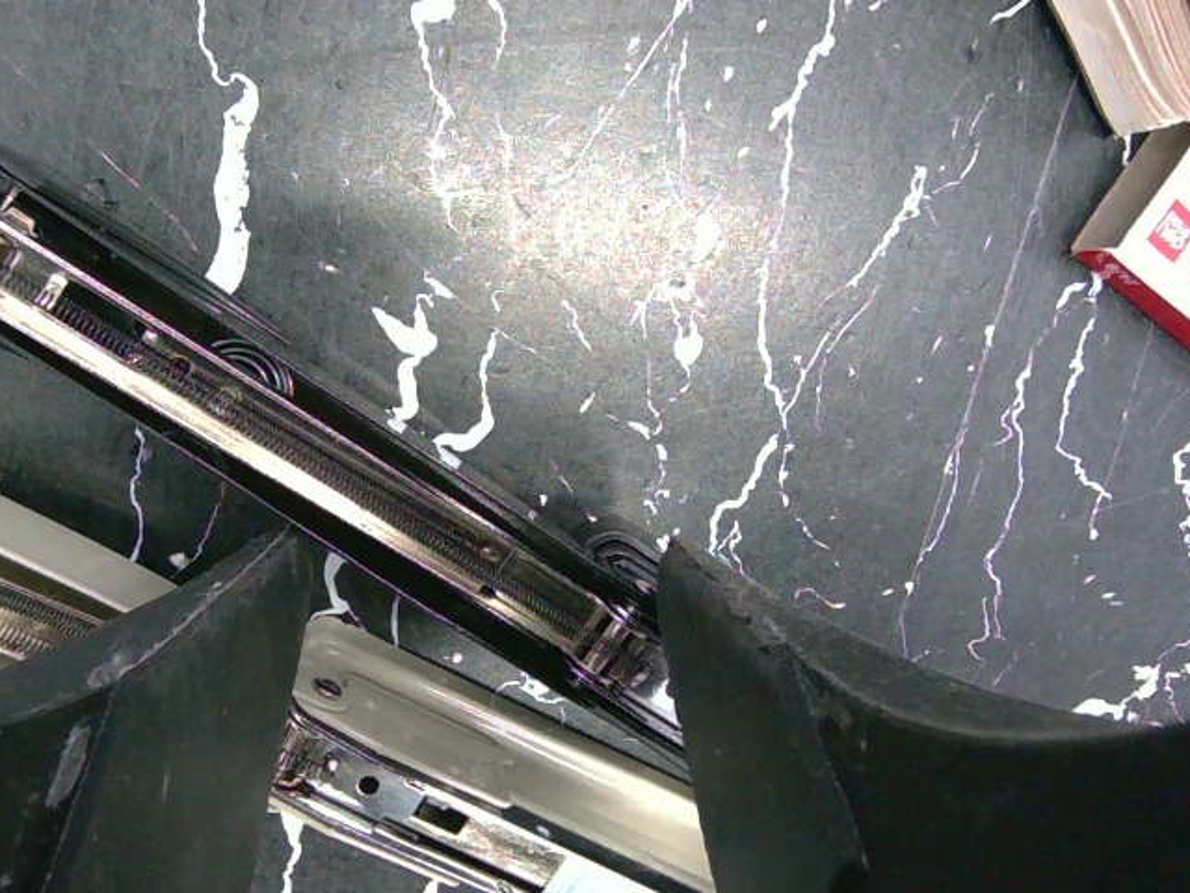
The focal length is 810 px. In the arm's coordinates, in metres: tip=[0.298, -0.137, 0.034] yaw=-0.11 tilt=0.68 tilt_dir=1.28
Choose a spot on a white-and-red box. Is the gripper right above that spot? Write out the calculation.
White-and-red box: pixel (1185, 240)
Going straight down, the gripper lands at: (476, 549)
Gap right in the picture ≈ 0.147 m
Gap up in the picture ≈ 0.057 m
Picture right, in the arm's axes = (cos(yaw), sin(yaw)) = (cos(-0.11), sin(-0.11)) = (0.994, -0.110)
Picture up, in the arm's axes = (-sin(yaw), cos(yaw)) = (0.110, 0.994)
Move = gap right · picture right + gap up · picture up = 0.147 · (0.994, -0.110) + 0.057 · (0.110, 0.994) = (0.152, 0.040) m
Target = tip + move = (0.298, -0.137) + (0.152, 0.040) = (0.450, -0.097) m
Distance to move = √(0.152² + 0.040²) = 0.157 m
Lined up (within 0.02 m)? 0.157 ≥ 0.02, so no
